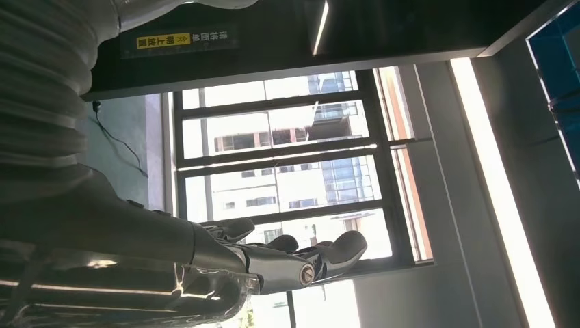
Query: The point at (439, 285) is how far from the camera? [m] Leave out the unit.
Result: 2.652
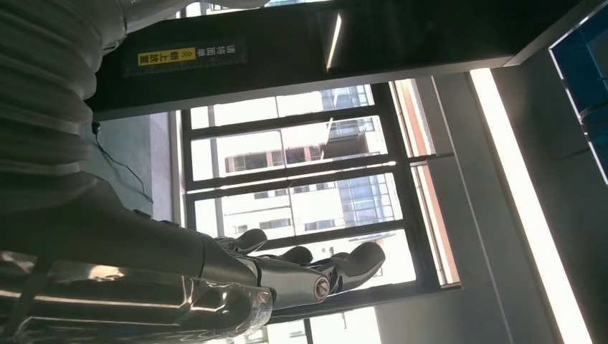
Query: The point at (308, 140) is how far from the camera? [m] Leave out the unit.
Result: 3.220
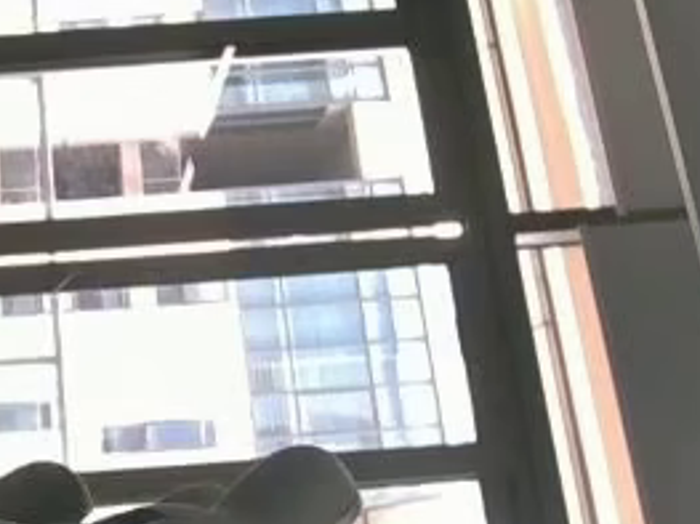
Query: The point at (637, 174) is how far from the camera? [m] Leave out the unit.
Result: 3.239
